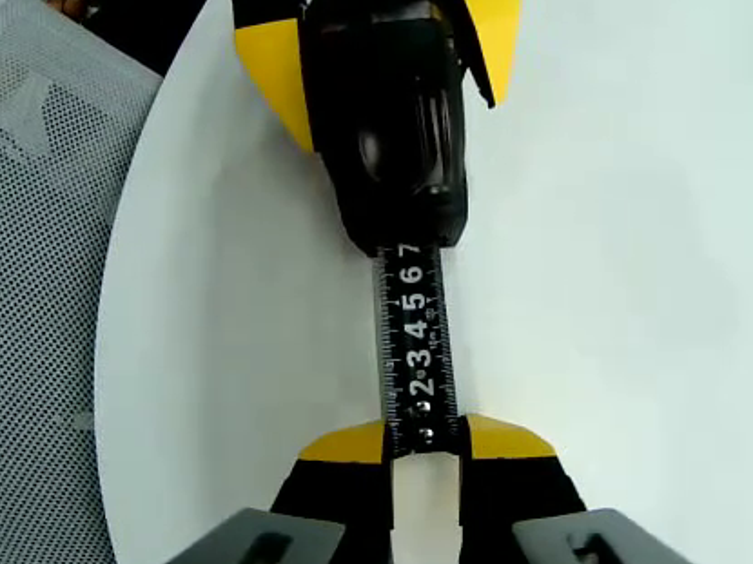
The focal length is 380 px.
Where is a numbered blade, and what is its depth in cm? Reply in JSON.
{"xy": [410, 283], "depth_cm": 13.1}
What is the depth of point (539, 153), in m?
0.164
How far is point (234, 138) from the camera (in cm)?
18.4
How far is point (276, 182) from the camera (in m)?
0.170
